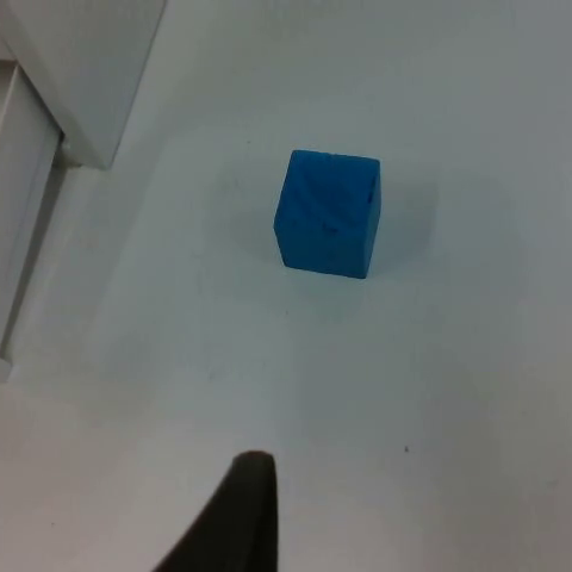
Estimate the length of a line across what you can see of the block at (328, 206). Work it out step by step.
Physical size ≈ 6.8 cm
Opposite edges: (319, 271), (336, 154)
Size in pixels = √((336 - 319)² + (271 - 154)²) = 118 px
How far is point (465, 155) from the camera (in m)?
0.449
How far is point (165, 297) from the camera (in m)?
0.427
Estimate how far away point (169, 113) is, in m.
0.482
